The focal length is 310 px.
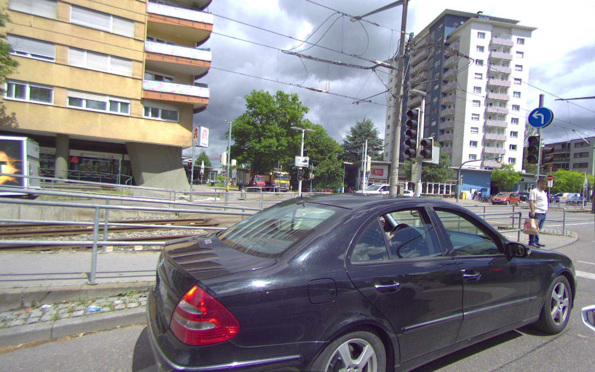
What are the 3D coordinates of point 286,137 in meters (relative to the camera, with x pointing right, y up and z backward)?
(-1.36, 4.87, -30.72)

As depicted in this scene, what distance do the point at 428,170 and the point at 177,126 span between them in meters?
39.1

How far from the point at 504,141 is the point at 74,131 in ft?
247

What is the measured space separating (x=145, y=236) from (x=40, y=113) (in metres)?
19.2

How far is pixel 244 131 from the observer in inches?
1199

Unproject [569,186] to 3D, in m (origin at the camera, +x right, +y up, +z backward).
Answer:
(50.49, 0.35, -57.15)

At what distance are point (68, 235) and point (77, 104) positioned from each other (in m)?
17.7

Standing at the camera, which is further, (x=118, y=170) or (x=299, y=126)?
(x=299, y=126)

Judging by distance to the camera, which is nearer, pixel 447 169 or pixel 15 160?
pixel 15 160

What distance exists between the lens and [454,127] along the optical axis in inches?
2641

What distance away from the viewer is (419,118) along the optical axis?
887cm

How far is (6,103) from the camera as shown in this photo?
19553mm

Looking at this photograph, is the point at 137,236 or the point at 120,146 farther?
the point at 120,146

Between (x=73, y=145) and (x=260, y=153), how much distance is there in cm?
1564

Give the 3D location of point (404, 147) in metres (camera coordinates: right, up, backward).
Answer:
(3.01, 1.12, -8.79)

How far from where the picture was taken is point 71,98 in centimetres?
2135

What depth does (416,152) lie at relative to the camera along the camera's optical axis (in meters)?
8.92

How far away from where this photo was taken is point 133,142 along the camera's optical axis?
24001 millimetres

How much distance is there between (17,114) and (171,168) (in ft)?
32.4

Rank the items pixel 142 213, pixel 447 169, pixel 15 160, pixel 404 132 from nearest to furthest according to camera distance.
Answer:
pixel 404 132 → pixel 142 213 → pixel 15 160 → pixel 447 169

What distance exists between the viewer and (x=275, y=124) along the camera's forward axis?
31.5 meters

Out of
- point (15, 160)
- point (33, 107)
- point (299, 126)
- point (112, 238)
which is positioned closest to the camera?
point (112, 238)

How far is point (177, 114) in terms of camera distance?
2414 cm
